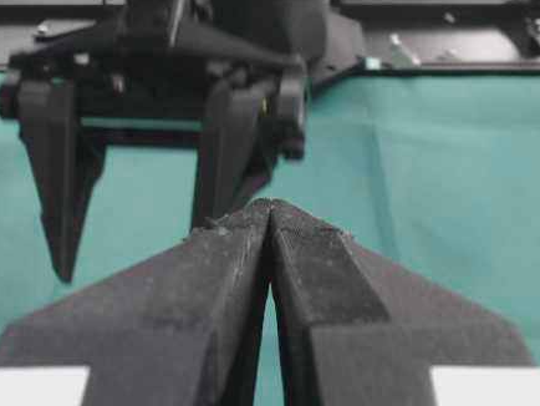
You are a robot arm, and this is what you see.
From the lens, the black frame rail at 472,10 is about 79 cm away.
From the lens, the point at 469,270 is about 50 cm away.
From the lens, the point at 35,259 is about 50 cm away.
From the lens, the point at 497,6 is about 80 cm away.
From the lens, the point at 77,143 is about 32 cm away.
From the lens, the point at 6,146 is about 59 cm away.
